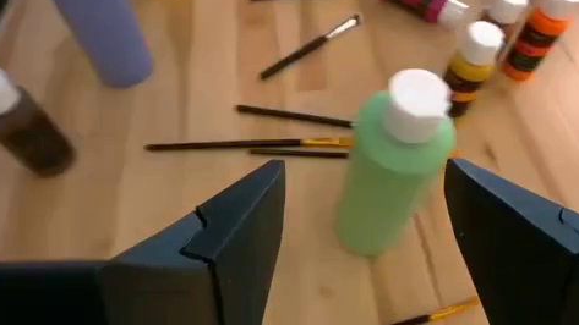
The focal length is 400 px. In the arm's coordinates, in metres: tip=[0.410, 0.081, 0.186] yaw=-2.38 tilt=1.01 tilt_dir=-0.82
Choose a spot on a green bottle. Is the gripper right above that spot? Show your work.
Green bottle: pixel (393, 166)
Spot straight below the gripper: (347, 316)
Offset right in the picture ~ 0.016 m
Offset up in the picture ~ 0.040 m
Picture right, in the arm's axes = (cos(yaw), sin(yaw)) = (cos(-2.38), sin(-2.38)) = (-0.724, -0.690)
Picture up, in the arm's axes = (-sin(yaw), cos(yaw)) = (0.690, -0.724)
Move = offset right * picture right + offset up * picture up = 0.016 * (-0.724, -0.690) + 0.040 * (0.690, -0.724) = (0.016, -0.040) m
New position = tip + move = (0.410, 0.081) + (0.016, -0.040) = (0.426, 0.041) m
Length of the move = sqrt(0.016**2 + (-0.040)**2) = 0.043 m
Lined up (within 0.02 m)? 0.043 >= 0.02, so no
